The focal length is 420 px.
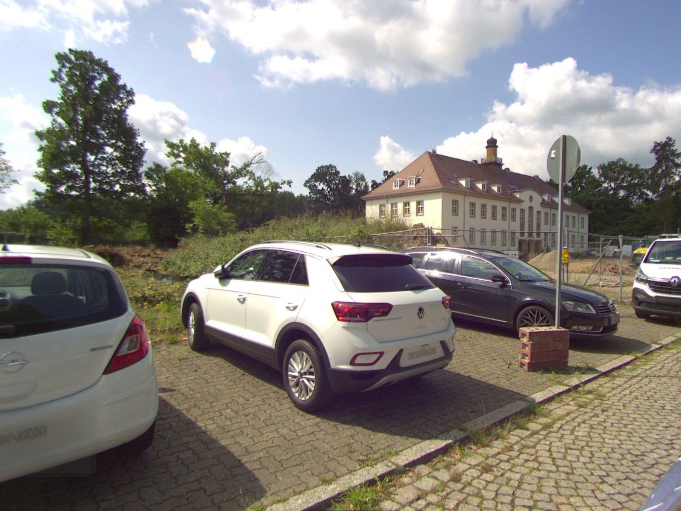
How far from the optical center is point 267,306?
4.55 meters

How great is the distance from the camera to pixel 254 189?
64.5 metres

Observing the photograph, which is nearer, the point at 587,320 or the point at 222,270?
the point at 222,270

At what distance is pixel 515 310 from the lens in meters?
7.10

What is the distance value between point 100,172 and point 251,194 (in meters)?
21.0

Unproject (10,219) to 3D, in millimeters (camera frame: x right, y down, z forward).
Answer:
(-37044, -3962, 48584)

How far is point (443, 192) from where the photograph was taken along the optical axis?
191 ft

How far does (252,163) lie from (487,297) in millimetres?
64885

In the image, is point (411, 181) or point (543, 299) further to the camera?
point (411, 181)

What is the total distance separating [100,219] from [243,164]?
27.0m

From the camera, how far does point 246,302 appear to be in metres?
4.86

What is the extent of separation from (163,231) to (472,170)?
49.4m

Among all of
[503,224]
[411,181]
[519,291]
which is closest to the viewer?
[519,291]

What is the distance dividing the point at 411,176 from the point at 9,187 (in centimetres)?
4786

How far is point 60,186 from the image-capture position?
49.8m

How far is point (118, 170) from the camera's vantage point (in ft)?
171

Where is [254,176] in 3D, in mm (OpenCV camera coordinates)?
(-14360, -12842, 71304)

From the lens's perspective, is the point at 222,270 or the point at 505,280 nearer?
the point at 222,270

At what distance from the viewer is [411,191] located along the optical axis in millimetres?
62008

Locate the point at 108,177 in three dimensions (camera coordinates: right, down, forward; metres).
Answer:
(-25.59, -8.26, 47.46)

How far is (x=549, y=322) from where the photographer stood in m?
6.78

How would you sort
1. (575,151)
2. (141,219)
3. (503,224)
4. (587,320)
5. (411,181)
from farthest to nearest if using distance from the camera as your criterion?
(503,224) → (411,181) → (141,219) → (587,320) → (575,151)

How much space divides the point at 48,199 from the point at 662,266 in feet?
176
